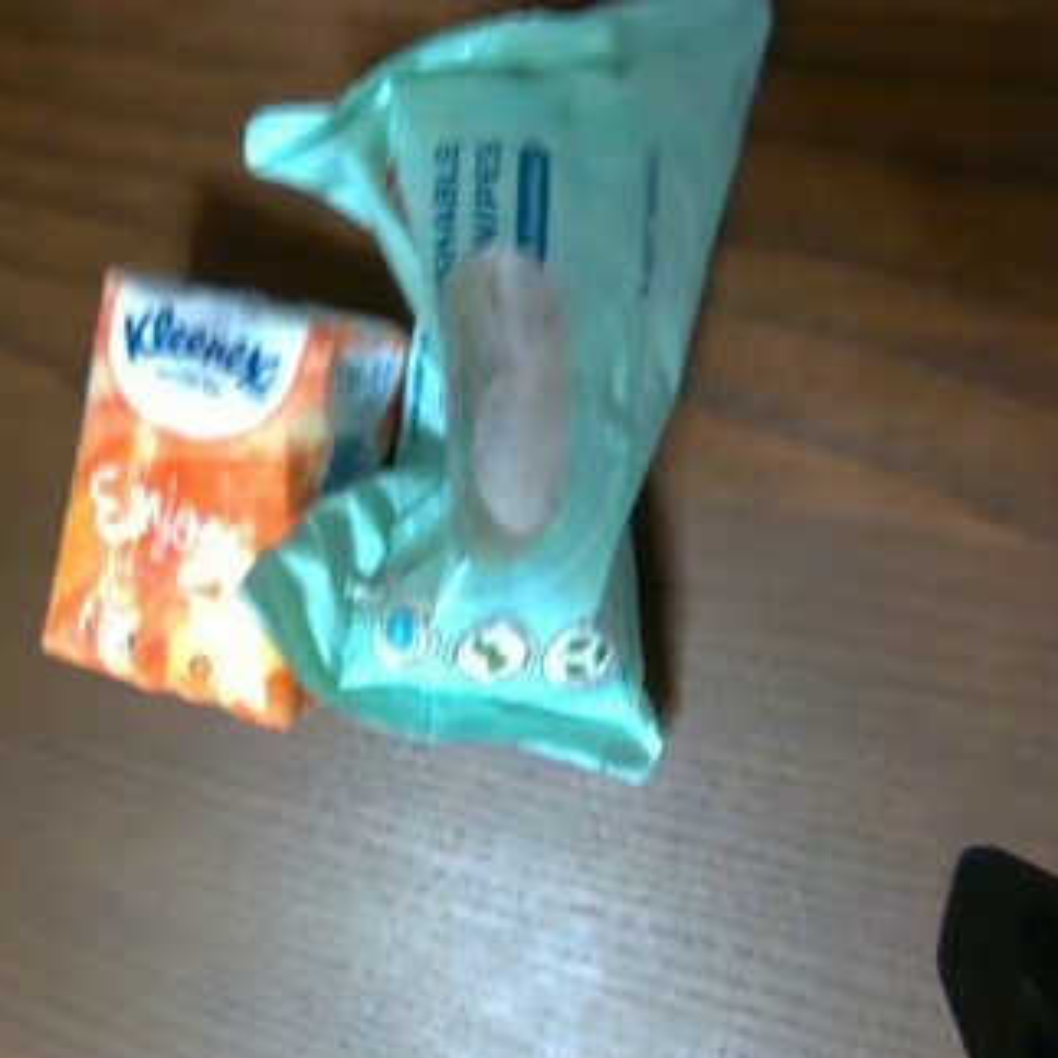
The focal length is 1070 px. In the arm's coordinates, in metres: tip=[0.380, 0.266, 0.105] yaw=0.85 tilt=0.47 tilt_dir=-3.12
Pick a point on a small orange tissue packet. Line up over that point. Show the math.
Small orange tissue packet: pixel (244, 388)
Spot straight below the gripper: (550, 753)
Error right in the image ≈ -0.050 m
Error up in the image ≈ 0.060 m
Image right, in the arm's axes = (cos(yaw), sin(yaw)) = (cos(0.85), sin(0.85)) = (0.660, 0.751)
Image up, in the arm's axes = (-sin(yaw), cos(yaw)) = (-0.751, 0.660)
Move = error right × image right + error up × image up = -0.050 × (0.660, 0.751) + 0.060 × (-0.751, 0.660) = (-0.078, 0.002) m
New position = tip + move = (0.380, 0.266) + (-0.078, 0.002) = (0.302, 0.268) m
Length of the move = √((-0.078)² + 0.002²) = 0.078 m
Lined up to begin with (within 0.02 m)? 0.078 ≥ 0.02, so no
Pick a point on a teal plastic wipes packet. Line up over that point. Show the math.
Teal plastic wipes packet: pixel (522, 152)
Spot straight below the gripper: (550, 753)
Error right in the image ≈ -0.003 m
Error up in the image ≈ 0.093 m
Image right, in the arm's axes = (cos(yaw), sin(yaw)) = (cos(0.85), sin(0.85)) = (0.660, 0.751)
Image up, in the arm's axes = (-sin(yaw), cos(yaw)) = (-0.751, 0.660)
Move = error right × image right + error up × image up = -0.003 × (0.660, 0.751) + 0.093 × (-0.751, 0.660) = (-0.072, 0.059) m
New position = tip + move = (0.380, 0.266) + (-0.072, 0.059) = (0.308, 0.325) m
Length of the move = √((-0.072)² + 0.059²) = 0.093 m
Lined up to begin with (within 0.02 m)? 0.093 ≥ 0.02, so no
